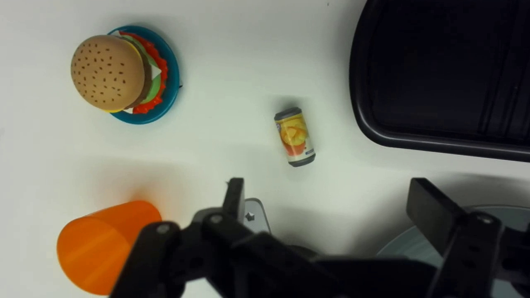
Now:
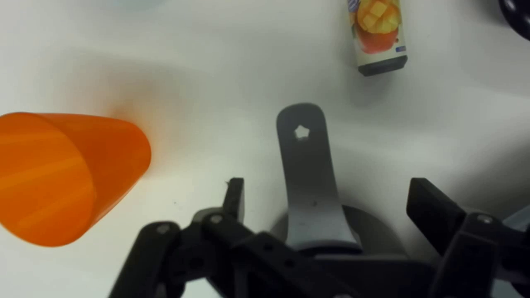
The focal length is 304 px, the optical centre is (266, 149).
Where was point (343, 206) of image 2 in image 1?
[292, 245]
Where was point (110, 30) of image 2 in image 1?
[128, 144]
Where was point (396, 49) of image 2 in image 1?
[306, 153]
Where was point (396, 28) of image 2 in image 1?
[303, 141]
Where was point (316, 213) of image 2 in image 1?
hidden
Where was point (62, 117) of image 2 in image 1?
[109, 214]
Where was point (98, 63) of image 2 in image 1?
[121, 165]
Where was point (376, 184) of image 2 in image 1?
[312, 229]
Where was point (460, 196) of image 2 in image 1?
[363, 234]
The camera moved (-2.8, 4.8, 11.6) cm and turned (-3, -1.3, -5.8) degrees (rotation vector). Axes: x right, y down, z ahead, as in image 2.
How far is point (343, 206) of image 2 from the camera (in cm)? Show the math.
Match in image 1: (292, 245)
Lens distortion: small
Without the rotation = (292, 245) rotated by (3, 1.3, 5.8) degrees = (290, 230)
Shift in x = 290 - 343 = -53 px
Pixels from centre = 290 - 266 = 24 px
Depth = (focal length · move right - pixels from centre · move ahead) / shift = (304 · (-2.8) - 24 · 11.6) / (-53) = (-851.2 - 278.4) / (-53) = -1129.6 / (-53) = 21.3 cm
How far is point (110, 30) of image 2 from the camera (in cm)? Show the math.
Match in image 1: (128, 144)
Lens distortion: small
Without the rotation = (128, 144) rotated by (3, 1.3, 5.8) degrees = (138, 115)
Shift in y = 115 - 30 = 85 px
Pixels from centre = 115 - 149 = -34 px
Depth = (focal length · move down - pixels from centre · move ahead) / shift = (304 · 4.8 - (-34) · 11.6) / 85 = (1459.2 - (-394.4)) / 85 = 1853.6 / 85 = 21.8 cm
